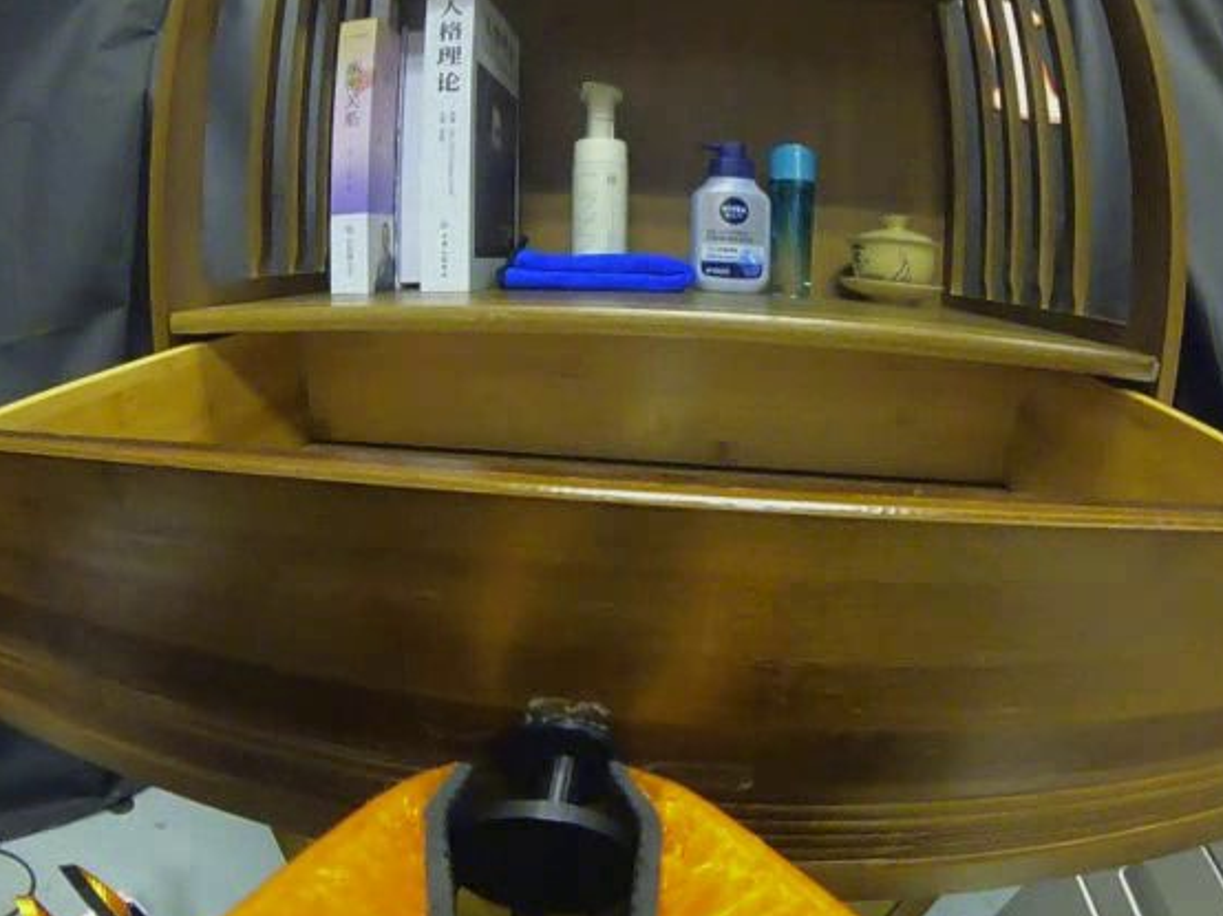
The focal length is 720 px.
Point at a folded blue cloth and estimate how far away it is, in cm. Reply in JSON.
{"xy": [597, 265], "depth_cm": 48.7}
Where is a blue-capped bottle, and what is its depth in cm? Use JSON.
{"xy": [731, 224], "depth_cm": 50.6}
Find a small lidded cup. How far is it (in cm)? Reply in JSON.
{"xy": [895, 252], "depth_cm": 50.0}
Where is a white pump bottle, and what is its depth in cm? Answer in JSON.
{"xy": [597, 173], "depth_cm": 51.4}
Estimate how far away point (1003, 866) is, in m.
0.15
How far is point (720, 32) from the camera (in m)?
0.54
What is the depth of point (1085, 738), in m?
0.13
